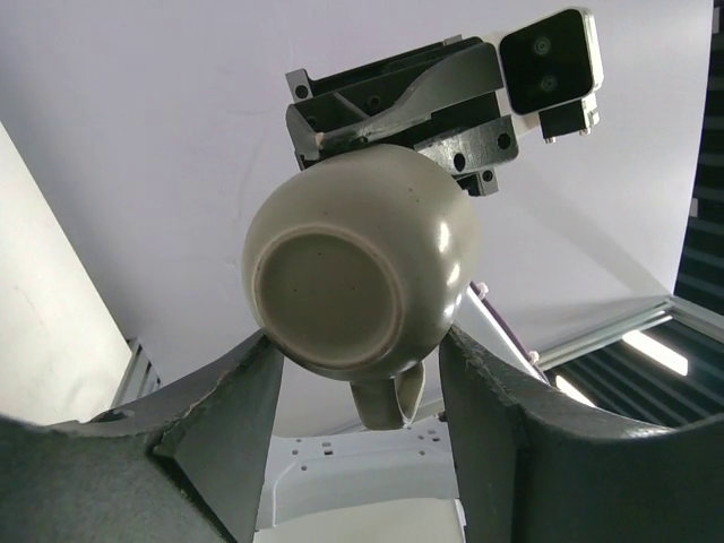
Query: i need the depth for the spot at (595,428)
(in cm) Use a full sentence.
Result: The estimated depth of the spot at (595,428) from the camera is 6 cm.
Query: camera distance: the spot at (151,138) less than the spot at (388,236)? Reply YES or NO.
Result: NO
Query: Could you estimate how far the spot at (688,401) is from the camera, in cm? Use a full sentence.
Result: The spot at (688,401) lies at roughly 203 cm from the camera.
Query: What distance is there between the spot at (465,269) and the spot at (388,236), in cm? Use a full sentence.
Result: Between the spot at (465,269) and the spot at (388,236), the distance is 3 cm.
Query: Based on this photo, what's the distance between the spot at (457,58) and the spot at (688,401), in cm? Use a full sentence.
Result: The spot at (457,58) and the spot at (688,401) are 245 cm apart.
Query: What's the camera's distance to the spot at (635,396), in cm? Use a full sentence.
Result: The distance from the camera to the spot at (635,396) is 233 cm.
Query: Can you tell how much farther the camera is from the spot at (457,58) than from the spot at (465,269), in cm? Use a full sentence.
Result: The spot at (457,58) is more remote from the camera than the spot at (465,269) by 7 cm.
